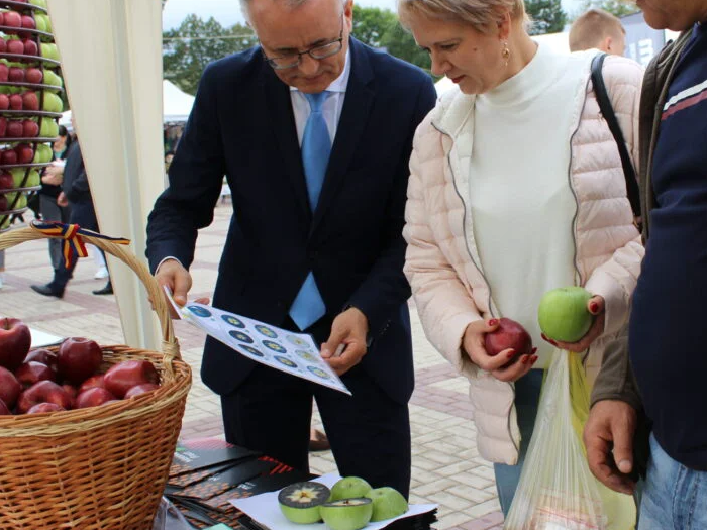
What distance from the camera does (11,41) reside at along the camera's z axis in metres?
2.96

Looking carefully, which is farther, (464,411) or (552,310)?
(464,411)

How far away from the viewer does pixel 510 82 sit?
1989 mm

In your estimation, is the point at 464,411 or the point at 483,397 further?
the point at 464,411

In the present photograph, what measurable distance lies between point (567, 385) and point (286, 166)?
0.93 meters

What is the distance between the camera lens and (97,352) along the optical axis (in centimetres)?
173

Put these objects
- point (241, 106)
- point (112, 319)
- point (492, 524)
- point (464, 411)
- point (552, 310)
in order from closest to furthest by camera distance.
1. point (552, 310)
2. point (241, 106)
3. point (492, 524)
4. point (464, 411)
5. point (112, 319)

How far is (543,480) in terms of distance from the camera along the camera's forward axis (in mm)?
1856

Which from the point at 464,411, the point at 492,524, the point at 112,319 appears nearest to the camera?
the point at 492,524

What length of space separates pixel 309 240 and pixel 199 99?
53cm

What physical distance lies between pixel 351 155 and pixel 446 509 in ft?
7.45

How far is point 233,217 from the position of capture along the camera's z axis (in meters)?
2.51

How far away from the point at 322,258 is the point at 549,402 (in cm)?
73

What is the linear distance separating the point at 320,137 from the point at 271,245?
1.01ft

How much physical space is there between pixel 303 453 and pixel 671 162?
4.89ft

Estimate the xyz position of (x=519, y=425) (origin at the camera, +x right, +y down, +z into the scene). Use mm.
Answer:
(390, 376, 2108)

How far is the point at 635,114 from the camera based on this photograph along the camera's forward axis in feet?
6.17

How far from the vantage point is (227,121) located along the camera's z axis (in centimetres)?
243

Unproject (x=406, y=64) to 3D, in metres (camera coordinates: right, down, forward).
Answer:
(0.14, -0.54, 2.44)

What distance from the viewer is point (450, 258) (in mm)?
2074

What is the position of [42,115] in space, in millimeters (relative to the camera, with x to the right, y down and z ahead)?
(-1003, -486, 3042)

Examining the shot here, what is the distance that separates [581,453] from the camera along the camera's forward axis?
1829mm

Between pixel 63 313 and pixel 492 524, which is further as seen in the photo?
pixel 63 313
